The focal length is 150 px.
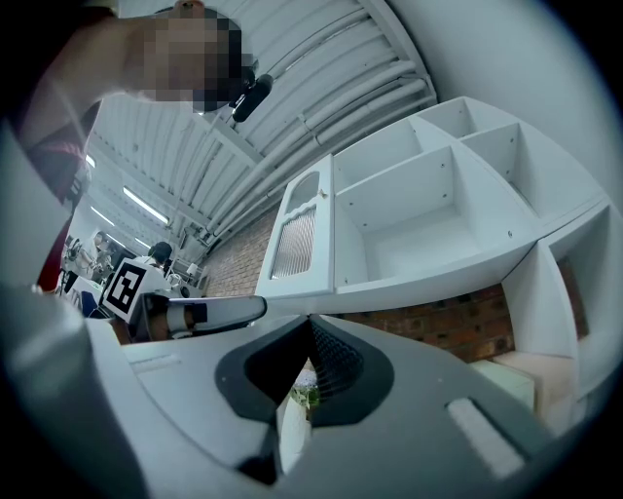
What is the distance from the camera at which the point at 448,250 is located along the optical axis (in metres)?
0.368

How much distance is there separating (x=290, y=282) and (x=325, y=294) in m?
0.112

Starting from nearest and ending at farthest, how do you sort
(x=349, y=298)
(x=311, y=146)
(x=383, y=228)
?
(x=349, y=298), (x=383, y=228), (x=311, y=146)

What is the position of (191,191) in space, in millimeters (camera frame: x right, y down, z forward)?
(-2110, -956, 2040)

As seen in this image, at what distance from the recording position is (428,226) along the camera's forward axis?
0.443 meters

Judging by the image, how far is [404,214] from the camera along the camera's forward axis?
0.495m

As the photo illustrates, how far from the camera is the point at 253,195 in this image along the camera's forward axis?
5.310 ft

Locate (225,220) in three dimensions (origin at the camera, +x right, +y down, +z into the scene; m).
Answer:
(-1.331, -0.393, 2.033)

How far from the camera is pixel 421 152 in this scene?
0.499 meters

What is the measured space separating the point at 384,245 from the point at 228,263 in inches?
76.23

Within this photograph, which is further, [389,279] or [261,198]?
[261,198]

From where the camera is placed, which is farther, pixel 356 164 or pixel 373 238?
pixel 356 164

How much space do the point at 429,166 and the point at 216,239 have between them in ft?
9.870

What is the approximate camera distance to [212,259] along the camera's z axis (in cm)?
264.5

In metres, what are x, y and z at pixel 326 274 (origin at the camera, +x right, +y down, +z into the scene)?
(0.030, 0.060, 0.314)

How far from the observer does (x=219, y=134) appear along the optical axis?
1157 millimetres

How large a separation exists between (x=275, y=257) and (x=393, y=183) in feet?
1.502

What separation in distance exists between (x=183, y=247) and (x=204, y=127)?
125.20 inches

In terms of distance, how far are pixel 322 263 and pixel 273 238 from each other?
304mm

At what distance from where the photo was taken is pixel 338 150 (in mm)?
1140

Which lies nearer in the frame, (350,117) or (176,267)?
(350,117)

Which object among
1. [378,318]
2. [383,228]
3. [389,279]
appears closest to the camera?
[389,279]

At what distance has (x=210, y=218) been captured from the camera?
262.8 cm
